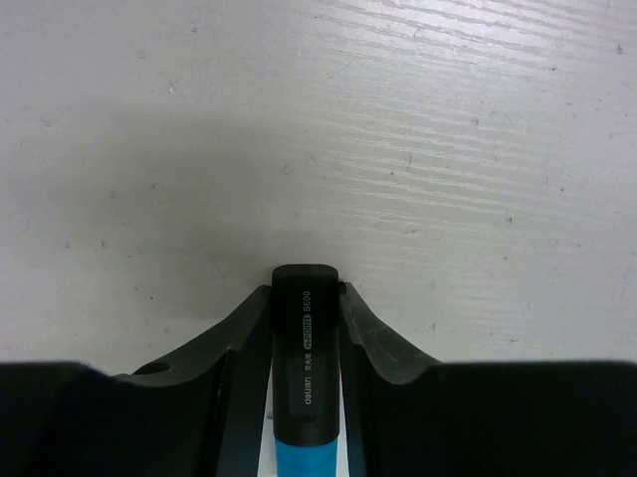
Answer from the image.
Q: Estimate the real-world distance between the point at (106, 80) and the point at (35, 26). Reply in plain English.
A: My estimate is 0.9 inches.
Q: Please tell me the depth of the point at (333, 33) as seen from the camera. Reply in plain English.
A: 4.8 inches from the camera.
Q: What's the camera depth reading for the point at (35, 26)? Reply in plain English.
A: About 4.7 inches from the camera.
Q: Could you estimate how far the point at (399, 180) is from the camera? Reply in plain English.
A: Looks like 5.4 inches.
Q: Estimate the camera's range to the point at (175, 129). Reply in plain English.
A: The depth is 5.1 inches.
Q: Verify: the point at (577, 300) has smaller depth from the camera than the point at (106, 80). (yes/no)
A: No
